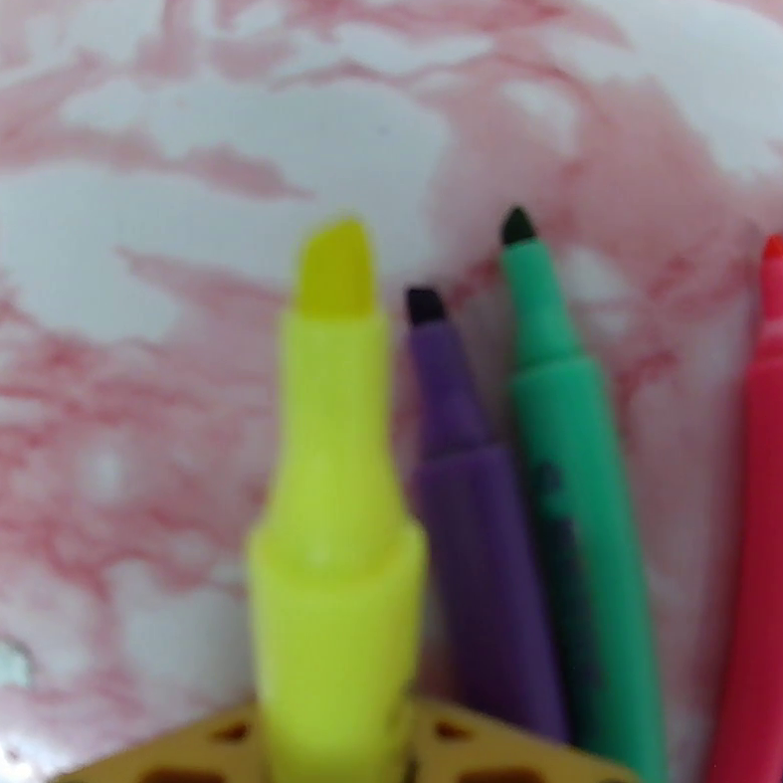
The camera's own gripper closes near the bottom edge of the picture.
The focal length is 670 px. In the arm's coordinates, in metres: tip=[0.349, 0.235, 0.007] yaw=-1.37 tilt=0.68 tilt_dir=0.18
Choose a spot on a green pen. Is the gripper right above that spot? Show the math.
Green pen: pixel (585, 522)
Where the gripper would land: (358, 733)
Gap right in the picture ≈ 0.033 m
Gap up in the picture ≈ 0.030 m
Picture right, in the arm's axes = (cos(yaw), sin(yaw)) = (cos(-1.37), sin(-1.37)) = (0.199, -0.980)
Picture up, in the arm's axes = (-sin(yaw), cos(yaw)) = (0.980, 0.199)
Move = gap right · picture right + gap up · picture up = 0.033 · (0.199, -0.980) + 0.030 · (0.980, 0.199) = (0.036, -0.026) m
Goal = tip + move = (0.349, 0.235) + (0.036, -0.026) = (0.385, 0.209) m
Length of the move = √(0.036² + (-0.026)²) = 0.044 m
Lined up (within 0.02 m)? 0.044 ≥ 0.02, so no
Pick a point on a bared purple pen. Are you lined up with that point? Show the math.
Bared purple pen: pixel (466, 481)
Where the gripper would land: (358, 733)
Gap right in the picture ≈ 0.015 m
Gap up in the picture ≈ 0.037 m
Picture right, in the arm's axes = (cos(yaw), sin(yaw)) = (cos(-1.37), sin(-1.37)) = (0.199, -0.980)
Picture up, in the arm's axes = (-sin(yaw), cos(yaw)) = (0.980, 0.199)
Move = gap right · picture right + gap up · picture up = 0.015 · (0.199, -0.980) + 0.037 · (0.980, 0.199) = (0.039, -0.007) m
Goal = tip + move = (0.349, 0.235) + (0.039, -0.007) = (0.388, 0.228) m
Length of the move = √(0.039² + (-0.007)²) = 0.040 m
Lined up (within 0.02 m)? 0.040 ≥ 0.02, so no
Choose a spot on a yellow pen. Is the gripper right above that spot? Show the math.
Yellow pen: pixel (337, 554)
Where the gripper would land: (358, 733)
Gap right in the picture ≈ -0.002 m
Gap up in the picture ≈ 0.028 m
Picture right, in the arm's axes = (cos(yaw), sin(yaw)) = (cos(-1.37), sin(-1.37)) = (0.199, -0.980)
Picture up, in the arm's axes = (-sin(yaw), cos(yaw)) = (0.980, 0.199)
Move = gap right · picture right + gap up · picture up = -0.002 · (0.199, -0.980) + 0.028 · (0.980, 0.199) = (0.027, 0.008) m
Goal = tip + move = (0.349, 0.235) + (0.027, 0.008) = (0.376, 0.243) m
Length of the move = √(0.027² + 0.008²) = 0.028 m
Lined up (within 0.02 m)? 0.028 ≥ 0.02, so no
